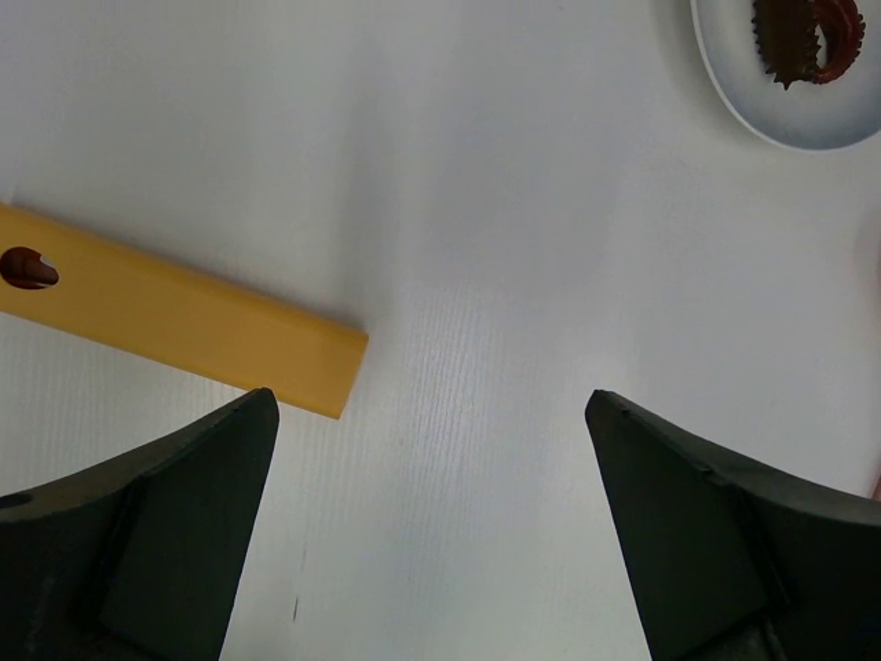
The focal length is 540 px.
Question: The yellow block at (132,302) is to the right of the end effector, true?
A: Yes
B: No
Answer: B

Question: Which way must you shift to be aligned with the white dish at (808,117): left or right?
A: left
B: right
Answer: B

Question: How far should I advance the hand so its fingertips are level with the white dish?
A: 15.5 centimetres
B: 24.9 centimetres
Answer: B

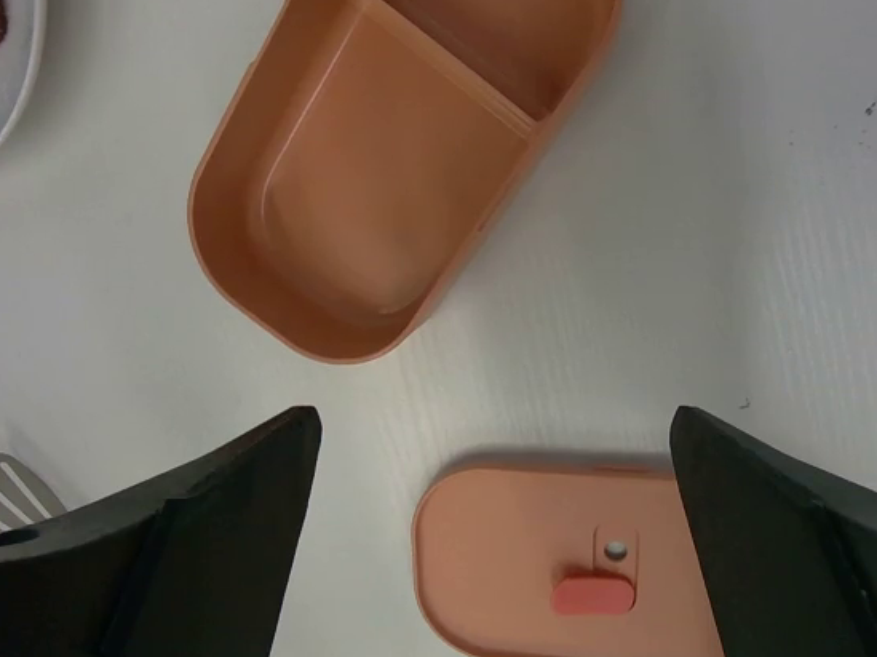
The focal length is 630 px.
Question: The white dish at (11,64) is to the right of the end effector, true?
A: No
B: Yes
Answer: A

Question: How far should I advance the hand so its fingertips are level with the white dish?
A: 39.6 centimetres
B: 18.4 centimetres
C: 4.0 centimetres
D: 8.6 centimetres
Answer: B

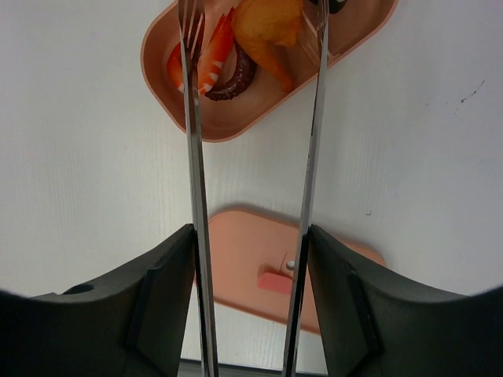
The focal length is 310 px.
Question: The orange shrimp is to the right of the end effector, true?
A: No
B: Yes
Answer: A

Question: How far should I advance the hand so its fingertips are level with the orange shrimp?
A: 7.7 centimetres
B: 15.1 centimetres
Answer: B

